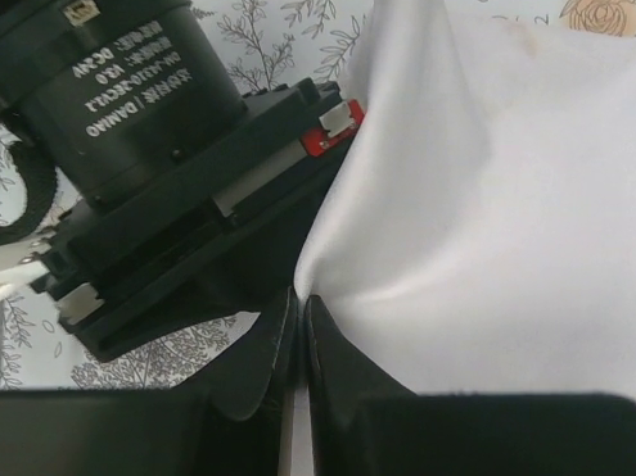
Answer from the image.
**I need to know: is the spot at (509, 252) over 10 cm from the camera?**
Yes.

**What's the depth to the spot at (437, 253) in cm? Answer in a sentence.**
It's about 19 cm away.

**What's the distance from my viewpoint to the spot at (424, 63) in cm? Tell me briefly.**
Roughly 17 cm from the viewpoint.

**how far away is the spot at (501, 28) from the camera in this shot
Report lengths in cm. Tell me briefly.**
20 cm from the camera.

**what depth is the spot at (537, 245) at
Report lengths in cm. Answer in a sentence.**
It's roughly 19 cm from the lens.

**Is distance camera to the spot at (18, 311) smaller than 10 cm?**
No.

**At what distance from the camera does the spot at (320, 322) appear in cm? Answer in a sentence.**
The depth is 11 cm.

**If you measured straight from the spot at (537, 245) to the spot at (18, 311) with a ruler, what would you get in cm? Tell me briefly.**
approx 23 cm

